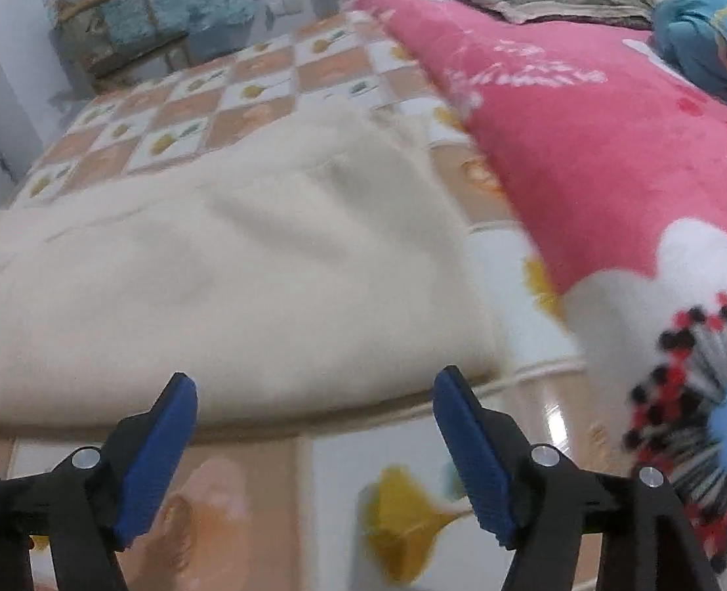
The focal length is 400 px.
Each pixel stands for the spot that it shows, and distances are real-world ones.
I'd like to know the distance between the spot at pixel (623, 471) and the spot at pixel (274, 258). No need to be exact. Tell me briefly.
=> That's roughly 207mm.
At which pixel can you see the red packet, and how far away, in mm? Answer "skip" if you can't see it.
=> skip
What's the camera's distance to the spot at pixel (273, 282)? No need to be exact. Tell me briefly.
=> Close to 200mm.
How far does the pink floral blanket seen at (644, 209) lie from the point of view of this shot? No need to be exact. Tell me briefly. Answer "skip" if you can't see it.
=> Close to 192mm.
